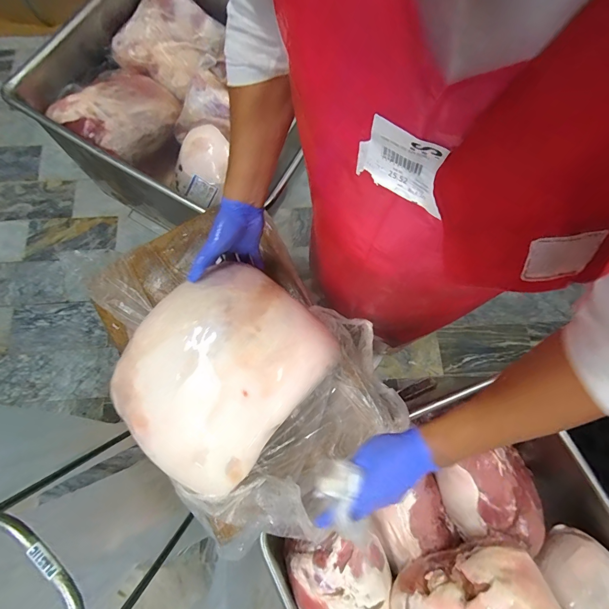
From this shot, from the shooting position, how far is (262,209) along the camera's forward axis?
0.529 metres

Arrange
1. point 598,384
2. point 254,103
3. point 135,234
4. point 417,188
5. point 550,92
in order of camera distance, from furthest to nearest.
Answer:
1. point 135,234
2. point 254,103
3. point 598,384
4. point 417,188
5. point 550,92

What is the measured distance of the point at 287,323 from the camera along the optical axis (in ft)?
1.661

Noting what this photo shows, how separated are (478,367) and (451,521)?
82.7 centimetres

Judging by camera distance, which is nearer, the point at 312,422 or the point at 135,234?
the point at 312,422

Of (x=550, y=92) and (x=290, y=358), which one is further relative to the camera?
(x=290, y=358)

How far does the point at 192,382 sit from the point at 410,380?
1.095 meters

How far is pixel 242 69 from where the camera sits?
15.88 inches

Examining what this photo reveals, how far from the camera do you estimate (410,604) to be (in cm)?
56.1

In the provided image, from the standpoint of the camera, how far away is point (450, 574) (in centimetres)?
56.8

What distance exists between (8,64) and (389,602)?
9.259 ft

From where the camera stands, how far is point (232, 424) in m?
0.455

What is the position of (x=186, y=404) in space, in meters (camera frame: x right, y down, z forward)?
(-0.164, 0.140, 0.461)

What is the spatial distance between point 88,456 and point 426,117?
1.074 m

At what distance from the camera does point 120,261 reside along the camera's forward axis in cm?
68.3

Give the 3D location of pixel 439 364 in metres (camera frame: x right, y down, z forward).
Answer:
(0.563, 0.250, 1.380)

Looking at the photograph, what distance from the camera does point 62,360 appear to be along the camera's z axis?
134.0 centimetres

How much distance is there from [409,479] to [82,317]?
144.5 cm

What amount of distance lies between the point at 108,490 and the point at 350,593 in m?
0.638

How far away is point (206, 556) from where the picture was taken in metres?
1.147

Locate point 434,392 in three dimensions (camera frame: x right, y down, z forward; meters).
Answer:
(0.367, 0.251, 0.941)

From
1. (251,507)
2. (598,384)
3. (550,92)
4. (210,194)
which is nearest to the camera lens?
(550,92)

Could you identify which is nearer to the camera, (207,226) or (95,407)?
(207,226)
